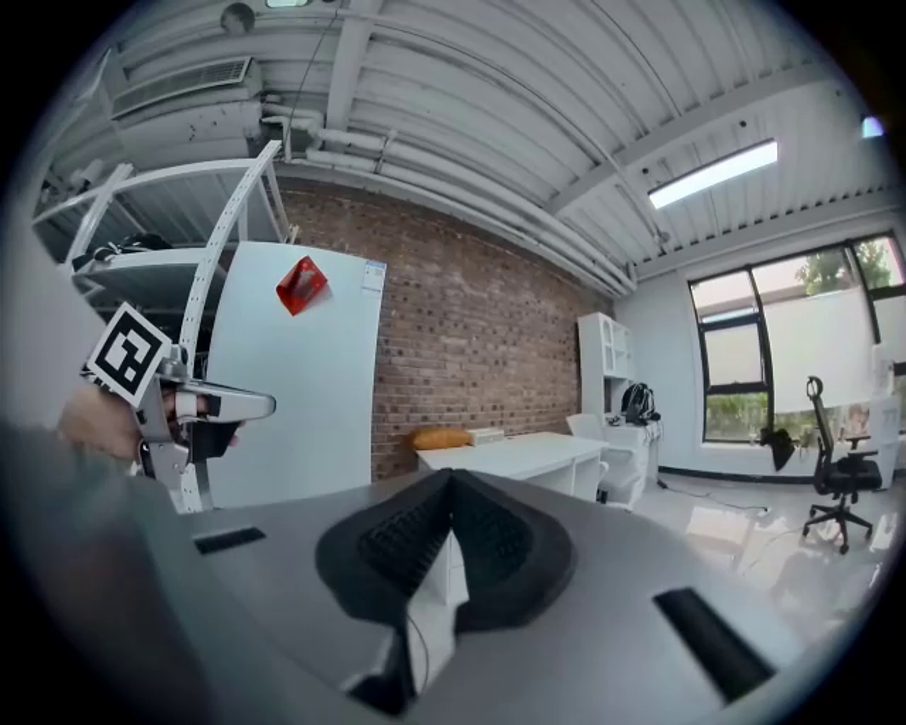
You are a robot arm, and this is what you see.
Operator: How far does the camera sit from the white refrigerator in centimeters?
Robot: roughly 55.8 cm
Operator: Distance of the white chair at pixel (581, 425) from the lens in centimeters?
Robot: roughly 166.1 cm
